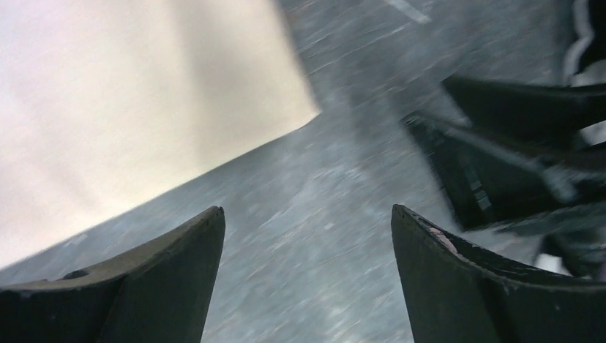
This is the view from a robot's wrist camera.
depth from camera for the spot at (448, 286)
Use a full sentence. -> In this image, the depth of the spot at (448, 286) is roughly 8.6 centimeters.
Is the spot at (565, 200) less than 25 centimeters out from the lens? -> yes
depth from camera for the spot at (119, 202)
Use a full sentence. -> The spot at (119, 202) sits 22.1 centimeters from the camera.
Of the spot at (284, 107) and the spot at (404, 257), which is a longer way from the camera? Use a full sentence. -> Between the spot at (284, 107) and the spot at (404, 257), the more distant from the lens is the spot at (284, 107).
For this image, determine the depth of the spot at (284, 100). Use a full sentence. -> The camera depth at the spot at (284, 100) is 23.4 centimeters.
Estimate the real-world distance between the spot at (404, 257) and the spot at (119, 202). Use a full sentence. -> The direct distance between the spot at (404, 257) and the spot at (119, 202) works out to 19.3 centimeters.
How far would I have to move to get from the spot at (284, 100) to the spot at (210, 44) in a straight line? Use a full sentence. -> The Euclidean distance from the spot at (284, 100) to the spot at (210, 44) measures 6.2 centimeters.
